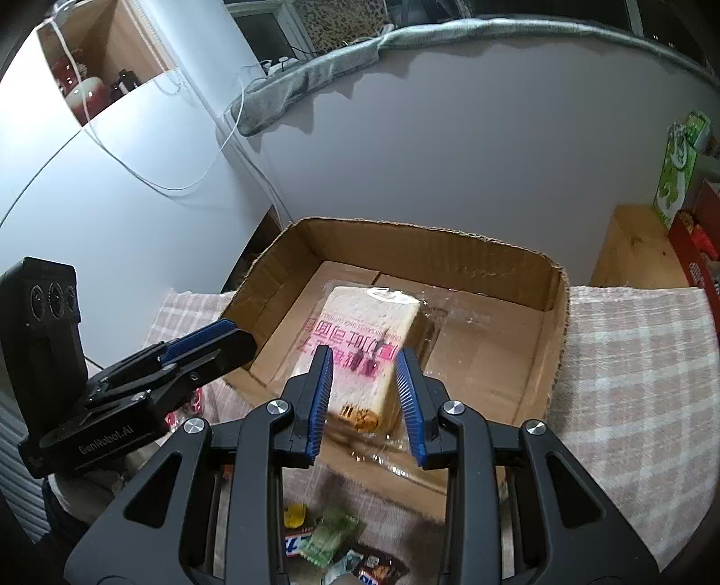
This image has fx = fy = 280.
Looking through the camera, pixel (254, 461) is about fifty-four millimetres away.
The camera sees pixel (384, 131) at a depth of five hundred twenty-five millimetres.
When pixel (433, 503) and pixel (161, 240) are compared by camera distance, the farther is pixel (161, 240).
How much farther pixel (205, 209) is than pixel (328, 325) from the camera: three hundred fifty-nine millimetres.
The distance between the lens and pixel (194, 290) is five hundred forty-six millimetres.
The distance of pixel (205, 209) from pixel (161, 240) is about one hundred forty-three millimetres.
